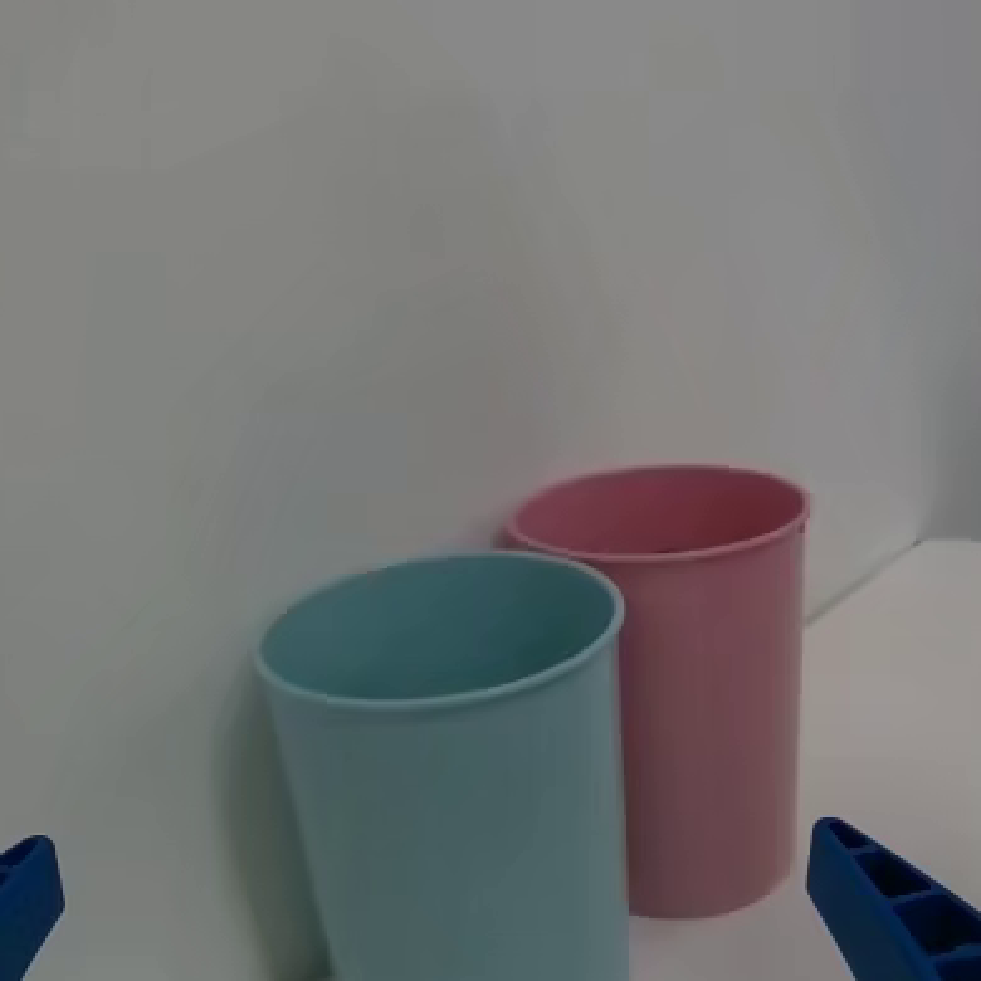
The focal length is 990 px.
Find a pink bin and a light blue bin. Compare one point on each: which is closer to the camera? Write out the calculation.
Pink bin: pixel (685, 687), depth ≈ 50.5 cm
Light blue bin: pixel (461, 826), depth ≈ 39.6 cm
Comparison: 39.6 < 50.5
Closer: light blue bin
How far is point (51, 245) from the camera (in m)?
0.396
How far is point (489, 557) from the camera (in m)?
0.508
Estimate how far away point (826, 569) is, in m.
0.875
